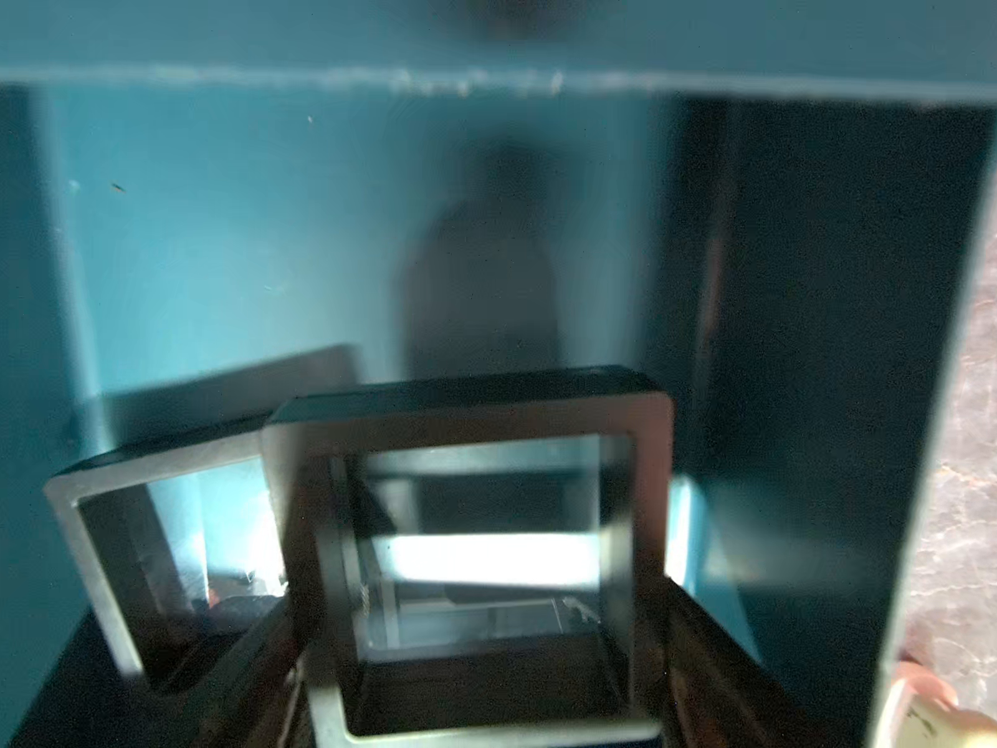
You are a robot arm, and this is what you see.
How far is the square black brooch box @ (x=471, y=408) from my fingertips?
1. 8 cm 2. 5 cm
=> 2
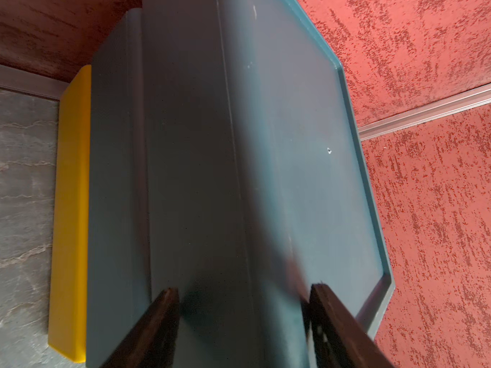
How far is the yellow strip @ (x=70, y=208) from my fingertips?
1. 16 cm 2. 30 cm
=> 1
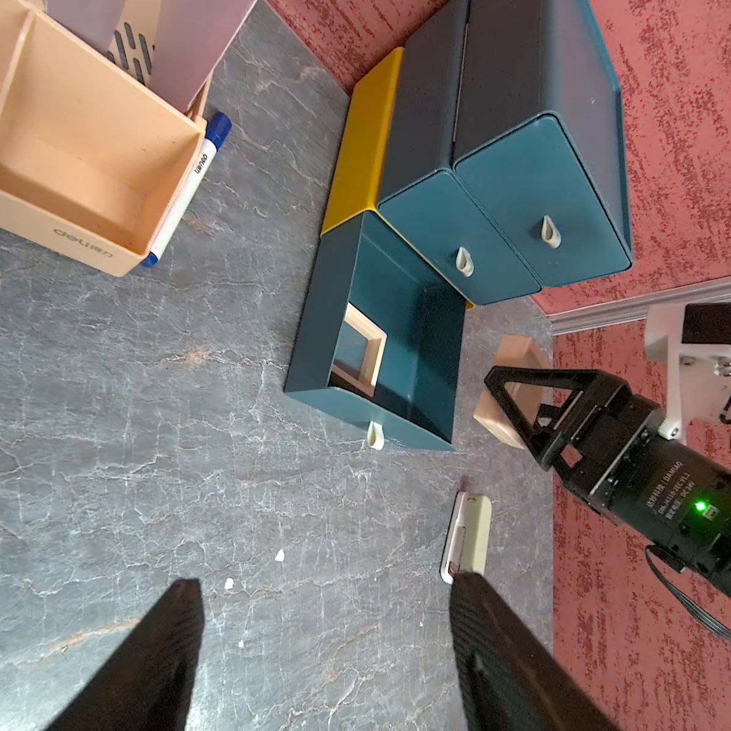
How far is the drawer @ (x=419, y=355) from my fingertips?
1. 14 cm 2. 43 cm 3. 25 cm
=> 2
